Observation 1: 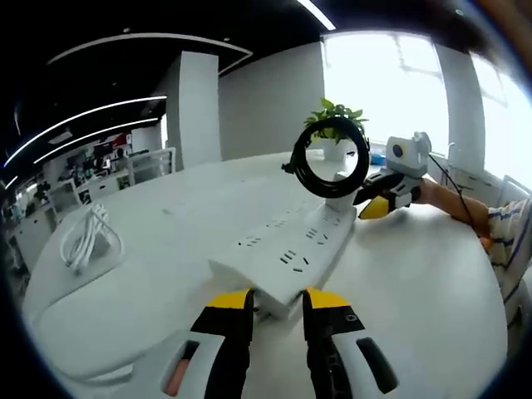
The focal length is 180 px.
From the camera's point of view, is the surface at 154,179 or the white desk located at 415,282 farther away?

the surface at 154,179

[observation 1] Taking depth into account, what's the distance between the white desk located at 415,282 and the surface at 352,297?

Looks like 7.9cm.

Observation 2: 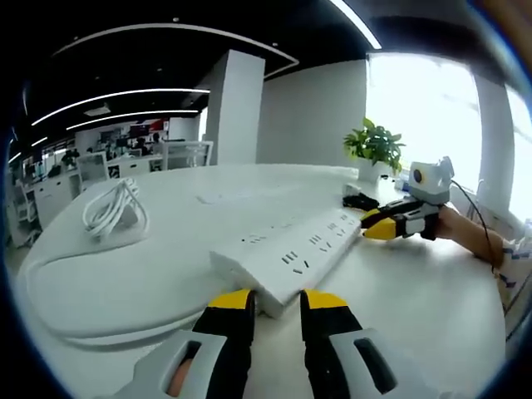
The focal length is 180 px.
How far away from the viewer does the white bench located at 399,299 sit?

Approximately 12.9cm.

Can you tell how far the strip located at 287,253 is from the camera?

13.8cm, roughly.

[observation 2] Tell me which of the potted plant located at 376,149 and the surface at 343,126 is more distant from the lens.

The surface at 343,126, I'd say.

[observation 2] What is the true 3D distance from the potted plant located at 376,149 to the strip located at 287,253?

I'd say 89.8cm.

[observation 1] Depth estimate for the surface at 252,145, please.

The depth is 299.8cm.

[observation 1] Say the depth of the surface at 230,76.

The depth is 268.9cm.

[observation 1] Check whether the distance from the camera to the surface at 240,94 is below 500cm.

Yes

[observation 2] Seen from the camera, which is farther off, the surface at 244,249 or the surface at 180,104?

The surface at 180,104, by depth.

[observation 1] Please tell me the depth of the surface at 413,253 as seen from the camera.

Its depth is about 17.5cm.

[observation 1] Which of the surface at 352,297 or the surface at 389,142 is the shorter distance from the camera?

the surface at 352,297

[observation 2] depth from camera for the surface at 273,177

Around 68.7cm.

